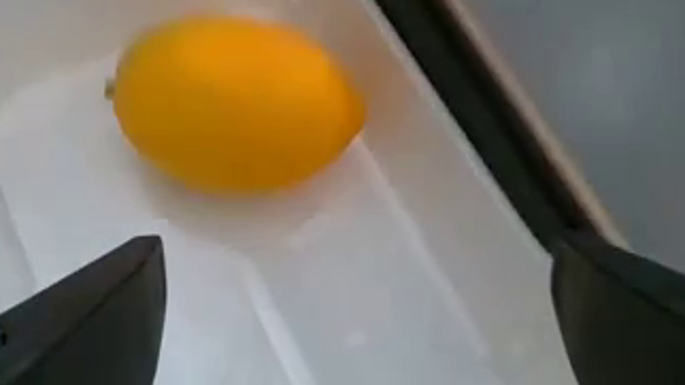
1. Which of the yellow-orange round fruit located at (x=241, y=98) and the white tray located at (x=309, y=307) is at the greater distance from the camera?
the white tray
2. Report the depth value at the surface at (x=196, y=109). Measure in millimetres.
202 mm
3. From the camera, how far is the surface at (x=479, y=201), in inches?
8.0 in
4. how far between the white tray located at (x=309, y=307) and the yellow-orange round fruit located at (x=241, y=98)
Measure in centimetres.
7.5 cm
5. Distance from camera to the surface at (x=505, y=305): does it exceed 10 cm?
yes
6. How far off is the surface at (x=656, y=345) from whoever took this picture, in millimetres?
85 mm
